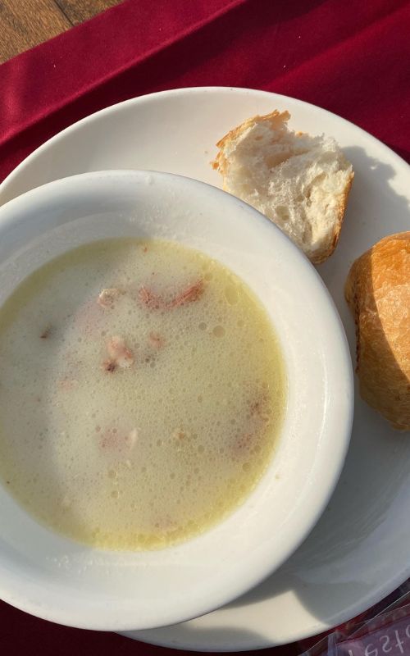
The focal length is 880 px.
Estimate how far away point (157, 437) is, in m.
0.370
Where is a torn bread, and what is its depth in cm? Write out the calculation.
Pixel: (288, 179)
Opposite edges: (237, 127), (339, 230)
Apparent span = √((339 - 237)² + (230 - 127)²) = 145 px
Physical span ≈ 6.5 cm
Depth = focal length · physical span / apparent span = 880 · 6.5 / 145 = 39.4 cm
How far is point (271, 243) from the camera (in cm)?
34.2
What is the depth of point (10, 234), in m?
0.348
